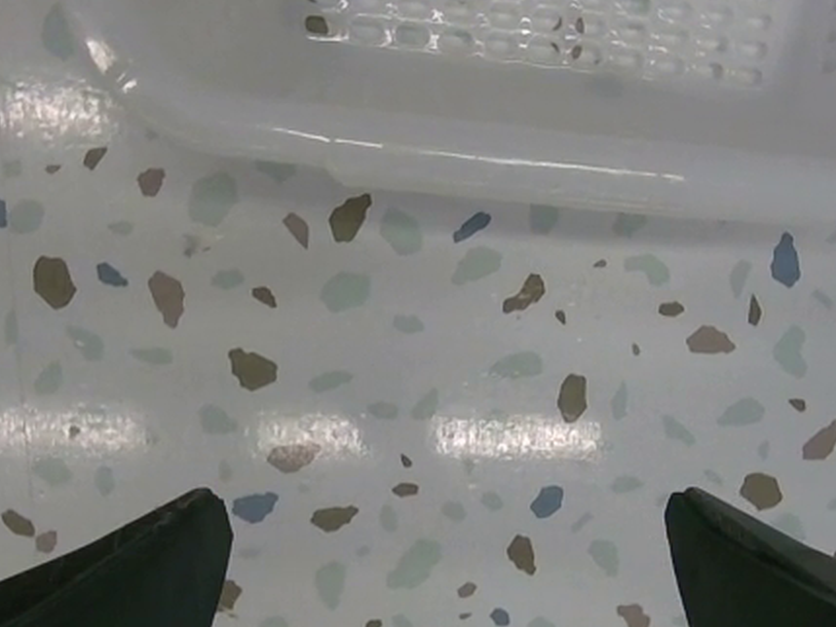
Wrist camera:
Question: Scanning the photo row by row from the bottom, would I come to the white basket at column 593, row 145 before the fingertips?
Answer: No.

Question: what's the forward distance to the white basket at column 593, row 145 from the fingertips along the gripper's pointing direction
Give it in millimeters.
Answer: Something like 93 mm.

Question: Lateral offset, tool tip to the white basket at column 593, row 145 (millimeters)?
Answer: 37 mm right.

